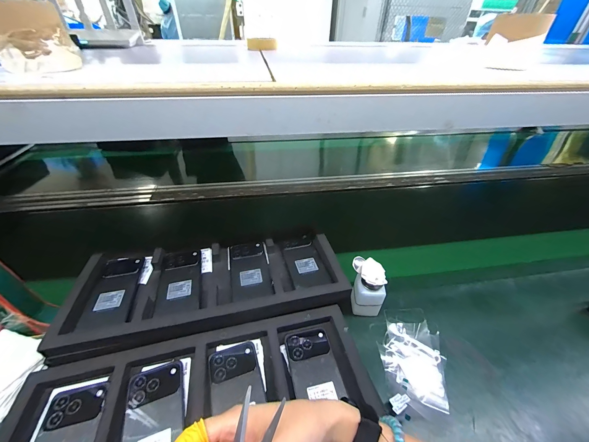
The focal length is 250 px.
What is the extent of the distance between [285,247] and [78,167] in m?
1.822

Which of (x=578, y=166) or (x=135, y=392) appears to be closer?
(x=135, y=392)

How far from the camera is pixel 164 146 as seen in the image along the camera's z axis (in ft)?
3.987

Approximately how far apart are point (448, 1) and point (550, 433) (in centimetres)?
258.6

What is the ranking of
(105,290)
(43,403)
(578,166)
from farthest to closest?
(578,166)
(105,290)
(43,403)

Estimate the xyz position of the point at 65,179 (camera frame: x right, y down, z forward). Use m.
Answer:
(-1.412, -0.257, 1.538)

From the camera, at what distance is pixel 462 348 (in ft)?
1.571

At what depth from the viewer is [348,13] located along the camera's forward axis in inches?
82.60

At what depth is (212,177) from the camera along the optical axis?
1.339m

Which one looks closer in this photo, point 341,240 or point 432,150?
point 341,240

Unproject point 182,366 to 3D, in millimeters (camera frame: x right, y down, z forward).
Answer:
(-174, 228, 389)

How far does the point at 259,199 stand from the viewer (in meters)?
0.881

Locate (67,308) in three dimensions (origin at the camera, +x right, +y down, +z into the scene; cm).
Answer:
(-37.0, 14.3, 40.7)

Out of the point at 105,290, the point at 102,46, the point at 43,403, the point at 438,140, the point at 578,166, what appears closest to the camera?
the point at 43,403

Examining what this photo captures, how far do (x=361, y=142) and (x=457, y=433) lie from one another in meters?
1.640

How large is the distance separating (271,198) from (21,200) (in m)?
0.804

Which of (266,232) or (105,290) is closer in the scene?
(105,290)

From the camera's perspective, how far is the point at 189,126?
32.6 centimetres

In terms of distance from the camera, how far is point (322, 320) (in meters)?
0.448

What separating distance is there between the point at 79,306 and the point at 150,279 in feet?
0.358

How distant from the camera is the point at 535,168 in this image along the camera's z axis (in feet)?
3.452

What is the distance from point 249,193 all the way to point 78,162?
1.475m

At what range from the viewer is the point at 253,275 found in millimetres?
487
